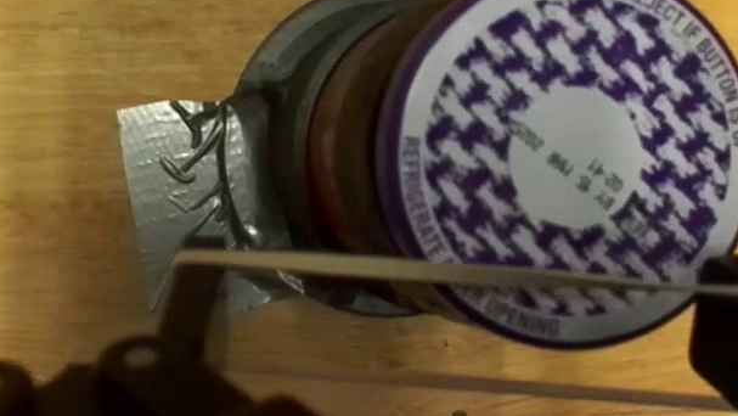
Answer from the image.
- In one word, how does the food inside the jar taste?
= Unknown
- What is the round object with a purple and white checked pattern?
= A jar lid
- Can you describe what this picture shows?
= A jar with a purple and white patterned lid sits by a roll of silver tape on a wooden surface, with a pale band stretched across the front of the view.
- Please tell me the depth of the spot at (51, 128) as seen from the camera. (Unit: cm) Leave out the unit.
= 25.6
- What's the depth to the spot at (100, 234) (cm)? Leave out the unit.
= 26.1
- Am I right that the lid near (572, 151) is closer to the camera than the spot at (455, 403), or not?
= yep
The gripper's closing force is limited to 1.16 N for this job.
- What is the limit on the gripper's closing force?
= 1.16 N
